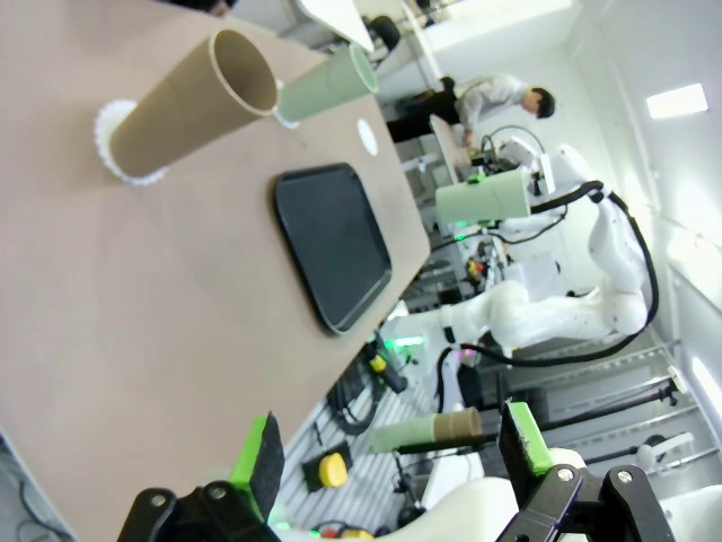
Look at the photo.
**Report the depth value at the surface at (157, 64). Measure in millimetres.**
It's about 412 mm away.

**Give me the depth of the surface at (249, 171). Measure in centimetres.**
About 54.1 cm from the camera.

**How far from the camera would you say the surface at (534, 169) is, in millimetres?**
Roughly 739 mm from the viewpoint.

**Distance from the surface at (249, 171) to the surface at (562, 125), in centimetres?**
About 488.8 cm, straight-line.

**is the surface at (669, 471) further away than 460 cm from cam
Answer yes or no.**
No

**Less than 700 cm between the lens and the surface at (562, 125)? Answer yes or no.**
Yes

